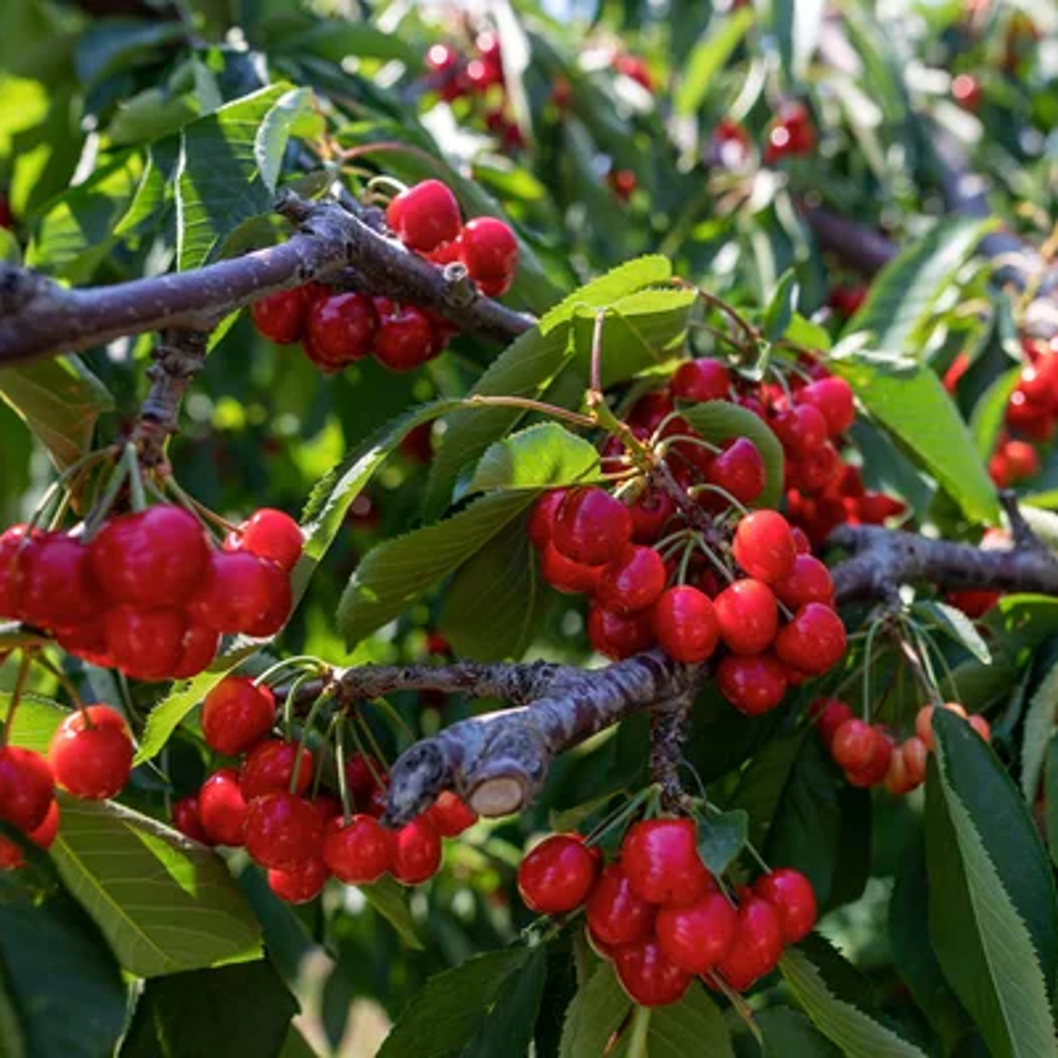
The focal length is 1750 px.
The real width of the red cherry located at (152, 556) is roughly 0.02 m.
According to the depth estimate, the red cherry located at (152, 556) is 0.30 m from the camera.
